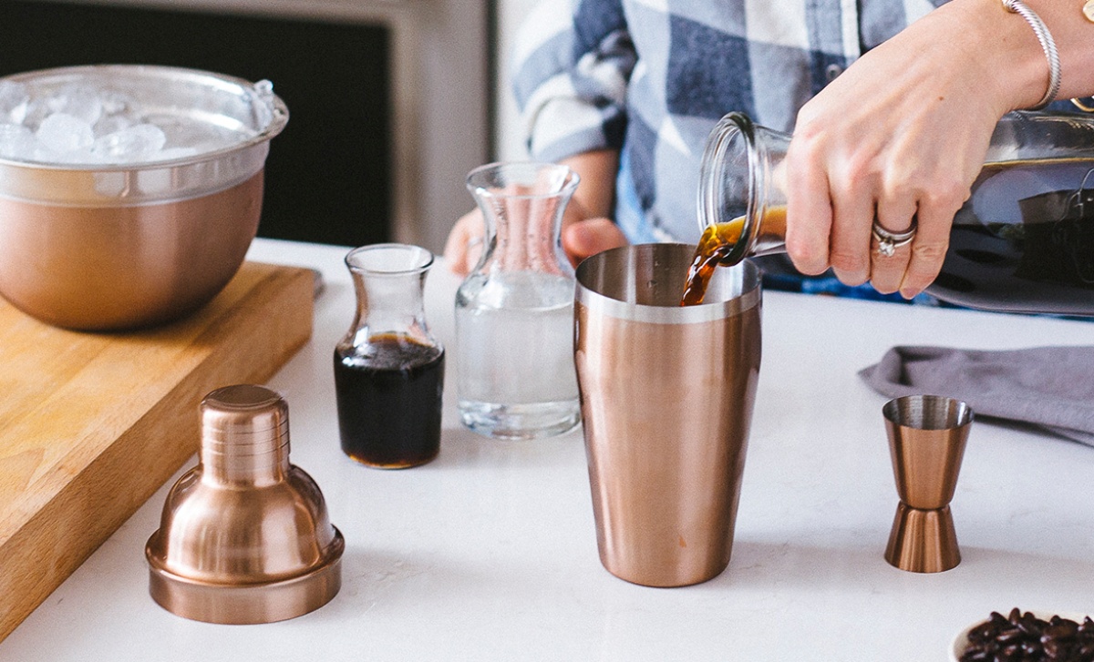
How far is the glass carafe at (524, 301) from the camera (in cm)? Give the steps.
Edges: (515, 162), (517, 438)
True size ~ 23.7 cm
Size in pixels = sqrt((517 - 515)**2 + (438 - 162)**2) = 276 px
Focal length ~ 1240 px
Depth = focal length * true size / size in pixels = 1240 * 23.7 / 276 = 106.5 cm
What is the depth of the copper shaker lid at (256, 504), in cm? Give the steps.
Edges: (244, 383), (244, 624)
True size ~ 15.7 cm
Size in pixels = 624 - 383 = 241 px
Depth = focal length * true size / size in pixels = 1240 * 15.7 / 241 = 80.8 cm
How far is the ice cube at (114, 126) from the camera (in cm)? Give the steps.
Edges: (93, 132), (135, 119)
True size ~ 4.2 cm
Size in pixels = sqrt((135 - 93)**2 + (132 - 119)**2) = 44 px
Depth = focal length * true size / size in pixels = 1240 * 4.2 / 44 = 118.4 cm
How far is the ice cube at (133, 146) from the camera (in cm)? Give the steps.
Edges: (92, 148), (166, 141)
True size ~ 6.6 cm
Size in pixels = sqrt((166 - 92)**2 + (148 - 141)**2) = 74 px
Depth = focal length * true size / size in pixels = 1240 * 6.6 / 74 = 110.6 cm
